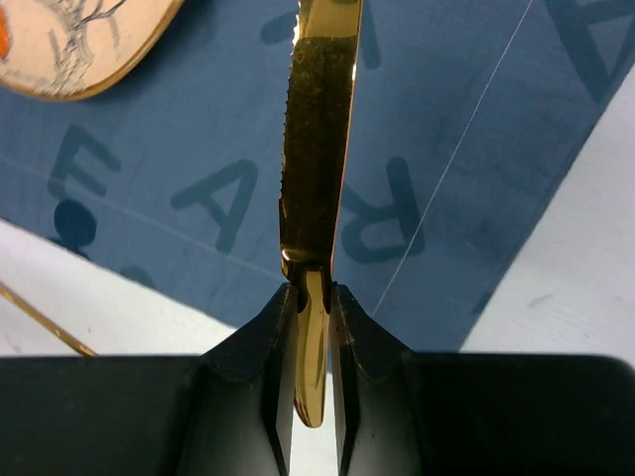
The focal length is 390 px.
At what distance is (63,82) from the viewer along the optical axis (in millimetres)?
210

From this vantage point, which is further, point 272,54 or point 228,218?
point 228,218

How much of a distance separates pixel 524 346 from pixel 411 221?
95mm

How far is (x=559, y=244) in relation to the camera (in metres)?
0.192

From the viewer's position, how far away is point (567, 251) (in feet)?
0.632

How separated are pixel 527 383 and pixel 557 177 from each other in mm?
183

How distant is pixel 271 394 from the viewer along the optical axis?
70 millimetres

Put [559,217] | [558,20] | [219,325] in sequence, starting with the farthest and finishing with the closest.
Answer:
1. [219,325]
2. [559,217]
3. [558,20]

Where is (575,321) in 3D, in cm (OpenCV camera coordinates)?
(13.8, 4.5, 20.3)

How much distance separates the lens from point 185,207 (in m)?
0.234

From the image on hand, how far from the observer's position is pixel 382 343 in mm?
86

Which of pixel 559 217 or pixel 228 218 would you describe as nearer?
pixel 559 217

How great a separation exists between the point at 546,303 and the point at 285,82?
17.7 centimetres

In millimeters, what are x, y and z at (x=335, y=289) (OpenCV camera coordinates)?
(7, 18, 133)

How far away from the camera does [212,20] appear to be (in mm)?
194

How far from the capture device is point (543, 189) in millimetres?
185

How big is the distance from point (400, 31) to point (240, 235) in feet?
0.445
